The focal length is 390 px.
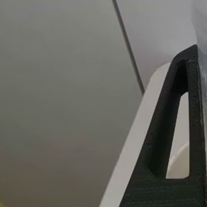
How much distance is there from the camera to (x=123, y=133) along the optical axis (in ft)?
1.785

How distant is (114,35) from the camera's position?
38.4 cm

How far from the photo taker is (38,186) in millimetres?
861

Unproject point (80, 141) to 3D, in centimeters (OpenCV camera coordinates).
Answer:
(-2.9, 5.5, 61.6)

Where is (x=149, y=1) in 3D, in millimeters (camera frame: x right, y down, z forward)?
(38, -87, 327)

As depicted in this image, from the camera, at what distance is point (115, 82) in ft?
1.479

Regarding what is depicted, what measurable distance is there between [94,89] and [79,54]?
60mm

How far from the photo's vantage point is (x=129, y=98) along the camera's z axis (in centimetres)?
46.5

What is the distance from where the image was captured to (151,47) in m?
0.373

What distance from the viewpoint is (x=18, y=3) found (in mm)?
401

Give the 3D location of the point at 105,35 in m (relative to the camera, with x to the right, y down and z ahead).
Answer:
(0.003, -0.066, 0.391)

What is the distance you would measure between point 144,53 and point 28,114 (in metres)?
0.274

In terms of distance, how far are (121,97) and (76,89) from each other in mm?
60

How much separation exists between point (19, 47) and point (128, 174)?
0.222 meters

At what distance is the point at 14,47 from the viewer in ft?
1.559

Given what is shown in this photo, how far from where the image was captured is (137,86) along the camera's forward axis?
0.437 metres
